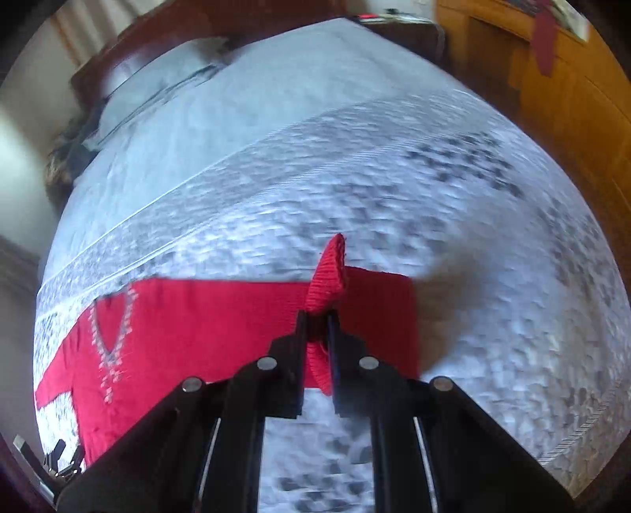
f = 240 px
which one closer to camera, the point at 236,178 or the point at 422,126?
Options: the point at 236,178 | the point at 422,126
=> the point at 422,126
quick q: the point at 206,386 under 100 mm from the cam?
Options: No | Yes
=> Yes
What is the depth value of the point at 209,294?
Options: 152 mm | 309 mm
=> 309 mm
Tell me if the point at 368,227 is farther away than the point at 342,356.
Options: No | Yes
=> Yes
